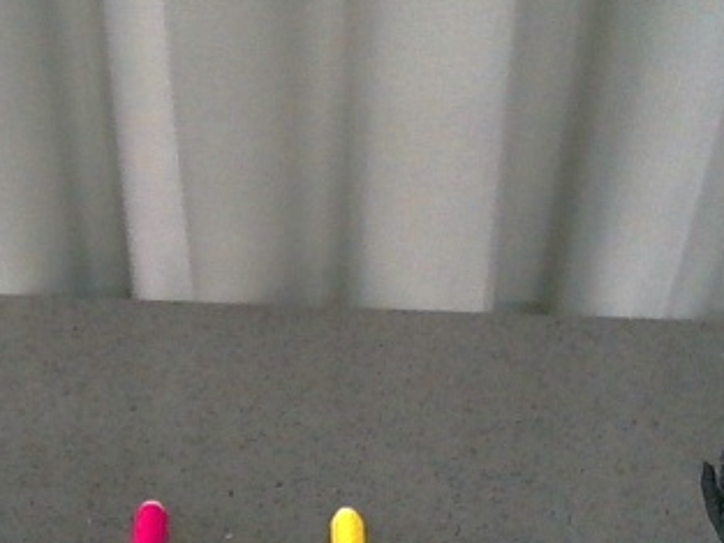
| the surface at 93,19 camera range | 57.1 cm |
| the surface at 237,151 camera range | 60.2 cm |
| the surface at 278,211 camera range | 64.4 cm |
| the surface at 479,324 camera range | 64.5 cm |
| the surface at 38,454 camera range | 50.4 cm |
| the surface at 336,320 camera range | 64.1 cm |
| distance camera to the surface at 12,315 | 62.1 cm |
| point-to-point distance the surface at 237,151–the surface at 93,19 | 12.5 cm |
